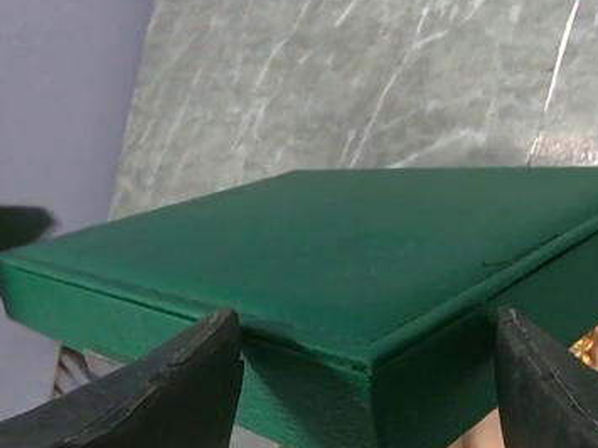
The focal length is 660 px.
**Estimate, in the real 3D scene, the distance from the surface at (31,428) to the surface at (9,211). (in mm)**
308 millimeters

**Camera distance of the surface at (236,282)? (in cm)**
18.1 centimeters

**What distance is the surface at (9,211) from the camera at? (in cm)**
36.8 centimeters

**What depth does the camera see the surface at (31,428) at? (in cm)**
8.5 centimeters

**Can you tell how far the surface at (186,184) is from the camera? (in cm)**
63.7 centimeters

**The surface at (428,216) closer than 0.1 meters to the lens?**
No

